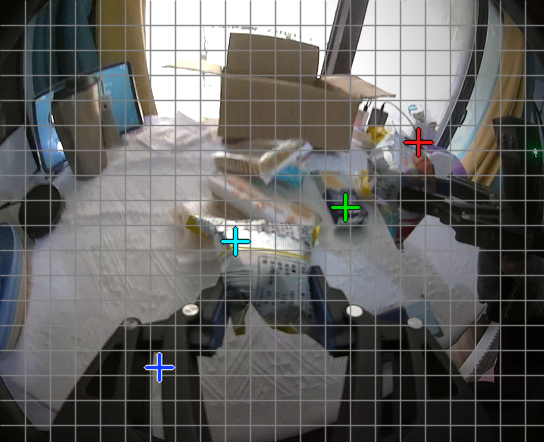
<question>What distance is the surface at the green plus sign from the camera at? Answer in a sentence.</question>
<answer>It's 27.3cm away.</answer>
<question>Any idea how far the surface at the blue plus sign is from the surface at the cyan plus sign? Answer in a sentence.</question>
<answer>The distance is about 12.7cm.</answer>
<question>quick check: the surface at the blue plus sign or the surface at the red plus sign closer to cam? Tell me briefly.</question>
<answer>Looks like the surface at the blue plus sign.</answer>
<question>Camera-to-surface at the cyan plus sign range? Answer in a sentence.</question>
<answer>I'd estimate 9.6cm.</answer>
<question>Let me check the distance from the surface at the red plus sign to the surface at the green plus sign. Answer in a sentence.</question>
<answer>They're about 43.8cm apart.</answer>
